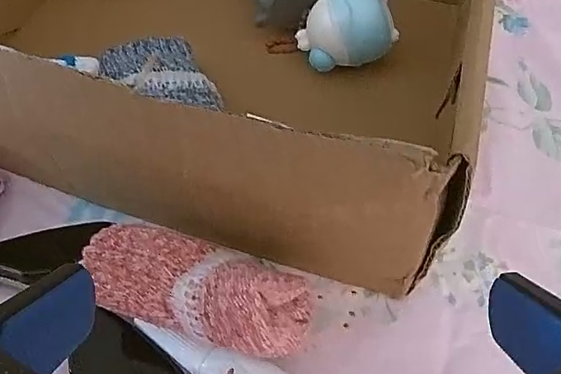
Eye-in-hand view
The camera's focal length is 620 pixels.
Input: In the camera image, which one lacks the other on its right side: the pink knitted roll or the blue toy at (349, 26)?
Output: The blue toy.
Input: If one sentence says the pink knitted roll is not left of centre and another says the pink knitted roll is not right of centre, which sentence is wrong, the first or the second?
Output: The first.
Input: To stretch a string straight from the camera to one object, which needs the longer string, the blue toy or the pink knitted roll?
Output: The blue toy.
